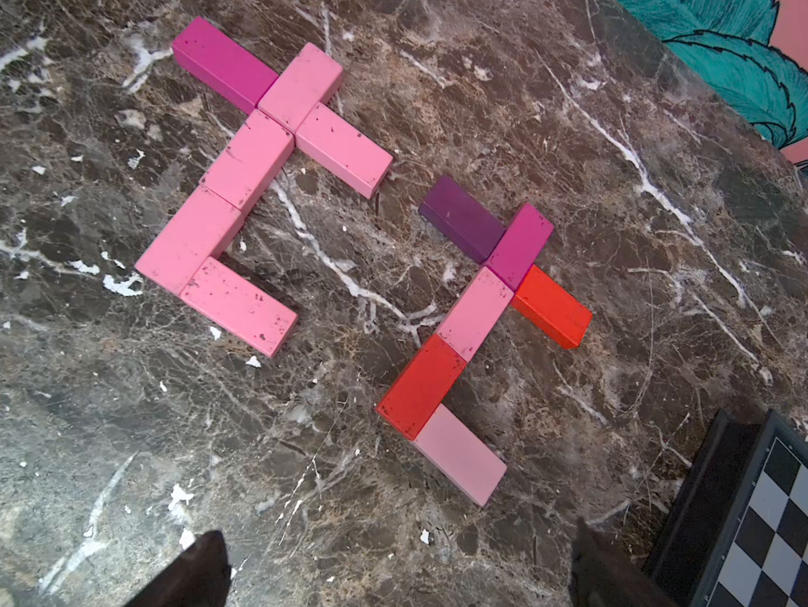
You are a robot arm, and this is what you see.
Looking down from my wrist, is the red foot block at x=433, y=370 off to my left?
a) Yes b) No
b
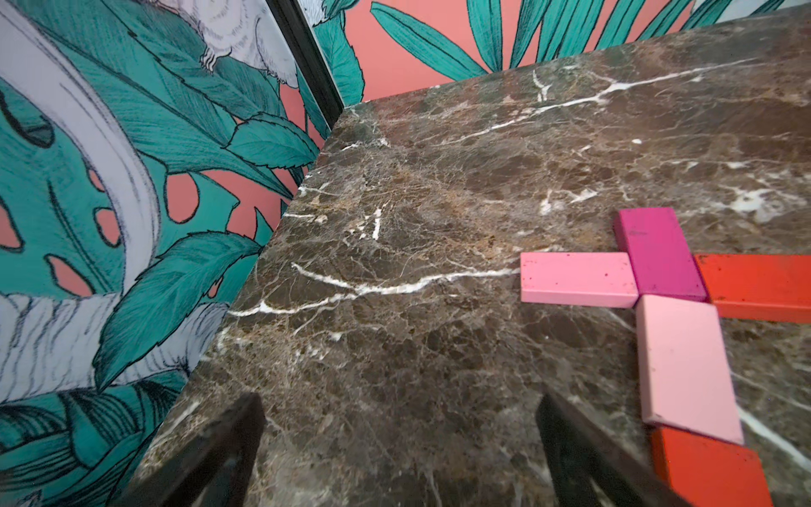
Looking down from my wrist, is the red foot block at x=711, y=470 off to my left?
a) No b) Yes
a
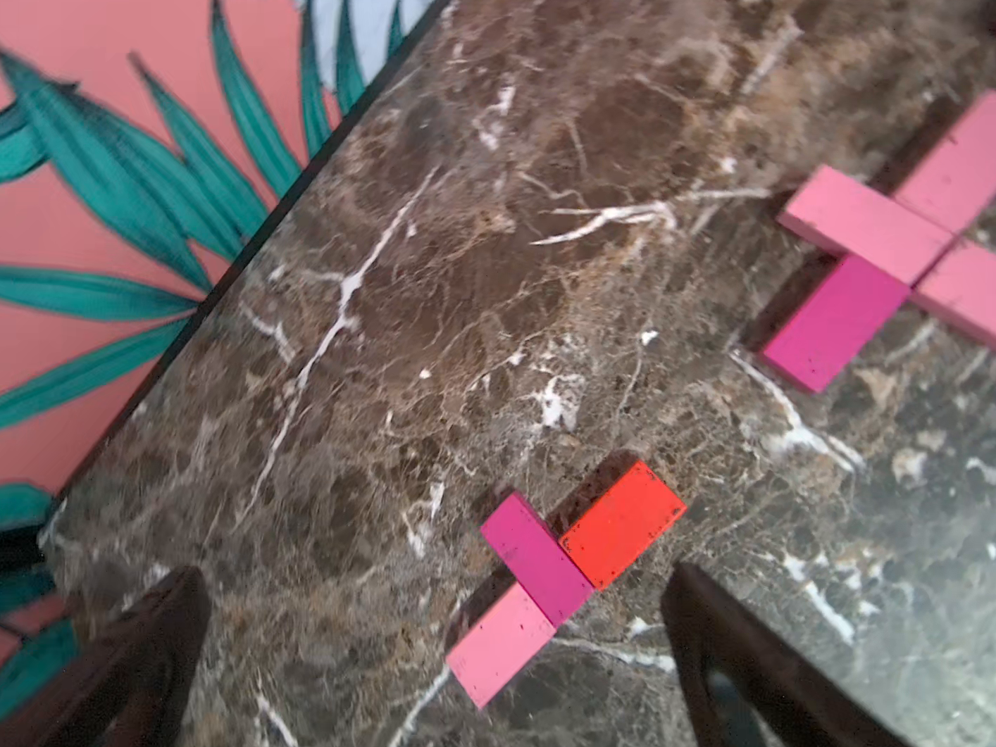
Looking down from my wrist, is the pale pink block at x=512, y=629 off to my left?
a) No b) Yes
a
